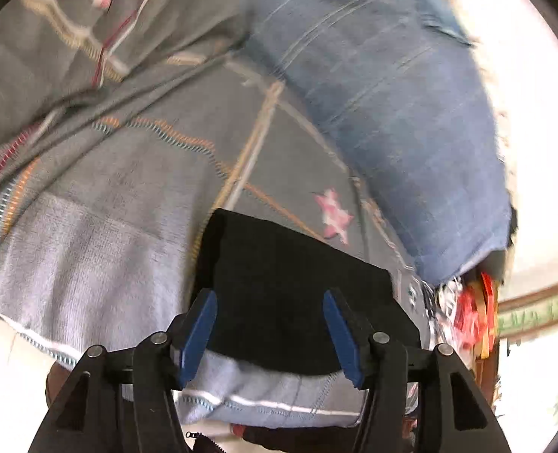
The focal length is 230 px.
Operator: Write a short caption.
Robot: A gripper with blue fingertips reaches over a black cloth on grey fabric.
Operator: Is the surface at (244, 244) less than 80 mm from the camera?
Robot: no
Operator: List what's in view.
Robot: There is grey fabric with coloured stitching, a black cloth, a blue bunched fabric, a pink star shape, some red items and a gripper with blue tips.
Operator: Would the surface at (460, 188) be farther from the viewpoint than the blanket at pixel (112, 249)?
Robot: yes
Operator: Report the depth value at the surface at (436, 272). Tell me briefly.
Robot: From where the picture was taken, the surface at (436, 272) is about 710 mm away.
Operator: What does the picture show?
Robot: A two-fingered gripper is held over a dark cloth lying on grey fabric with coloured stitching, with a bunched blue fabric beyond it.
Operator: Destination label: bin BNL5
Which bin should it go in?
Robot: Bin BNL5
